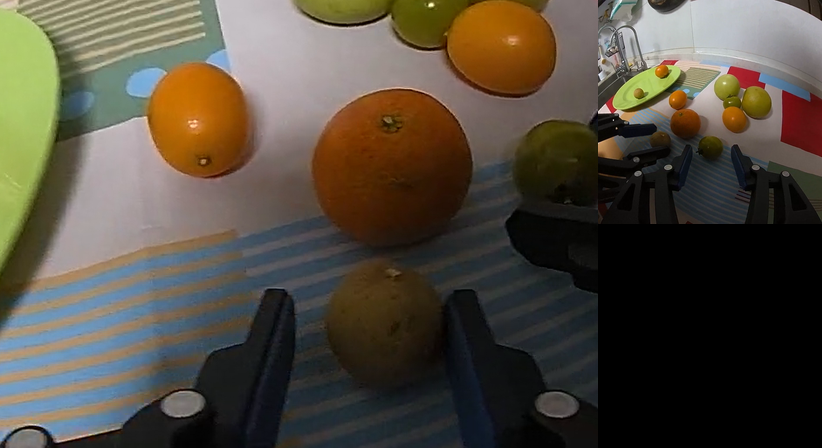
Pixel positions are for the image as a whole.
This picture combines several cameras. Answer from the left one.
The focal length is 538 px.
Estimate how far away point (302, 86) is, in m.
0.187
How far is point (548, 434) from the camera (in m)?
0.072
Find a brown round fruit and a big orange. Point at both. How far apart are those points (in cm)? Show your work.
Brown round fruit: pixel (387, 320), depth ≈ 10.8 cm
Big orange: pixel (391, 163), depth ≈ 12.6 cm
Difference across the image ≈ 3.2 cm
Depth difference = 12.6 − 10.8 = 1.8 cm
Distance = √(difference across the image² + depth difference²) = √(3.2² + 1.8²) = 3.7 cm
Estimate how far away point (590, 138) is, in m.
0.141
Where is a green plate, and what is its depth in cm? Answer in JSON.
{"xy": [7, 118], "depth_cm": 16.0}
